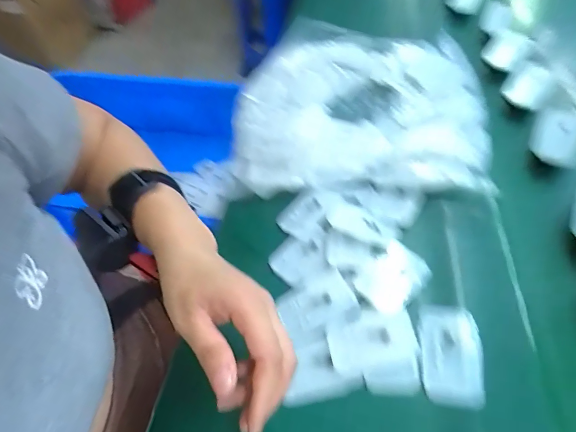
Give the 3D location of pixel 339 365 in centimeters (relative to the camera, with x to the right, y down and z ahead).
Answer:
(4.1, 12.1, 29.0)

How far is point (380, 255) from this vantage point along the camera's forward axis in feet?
1.17

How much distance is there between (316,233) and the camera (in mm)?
383

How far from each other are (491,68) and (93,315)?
0.56 m

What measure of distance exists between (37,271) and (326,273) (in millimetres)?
225

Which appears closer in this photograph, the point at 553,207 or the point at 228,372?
the point at 228,372

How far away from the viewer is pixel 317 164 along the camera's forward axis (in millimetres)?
420

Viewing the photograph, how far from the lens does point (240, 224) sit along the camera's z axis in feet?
1.36

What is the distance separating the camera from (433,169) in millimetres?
378

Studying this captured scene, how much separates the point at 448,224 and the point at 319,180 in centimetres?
15.0

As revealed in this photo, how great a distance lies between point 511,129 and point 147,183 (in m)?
0.45

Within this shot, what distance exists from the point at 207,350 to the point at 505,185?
0.39 meters

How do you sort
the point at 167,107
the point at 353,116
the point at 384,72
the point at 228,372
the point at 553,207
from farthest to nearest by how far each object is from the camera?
the point at 167,107, the point at 384,72, the point at 353,116, the point at 553,207, the point at 228,372

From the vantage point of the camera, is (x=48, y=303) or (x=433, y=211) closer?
(x=48, y=303)

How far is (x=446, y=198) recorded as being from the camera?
380mm

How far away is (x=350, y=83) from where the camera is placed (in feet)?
1.73

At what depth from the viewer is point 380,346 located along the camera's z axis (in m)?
0.29

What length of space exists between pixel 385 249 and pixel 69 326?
266 mm

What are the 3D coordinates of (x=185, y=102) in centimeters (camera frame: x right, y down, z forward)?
(-23.2, -25.7, 83.3)

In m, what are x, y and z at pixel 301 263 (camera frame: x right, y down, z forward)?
(0.014, 0.048, 0.360)

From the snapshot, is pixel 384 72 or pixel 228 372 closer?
pixel 228 372

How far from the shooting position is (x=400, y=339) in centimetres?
29.3

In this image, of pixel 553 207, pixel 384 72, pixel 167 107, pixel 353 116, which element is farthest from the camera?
pixel 167 107
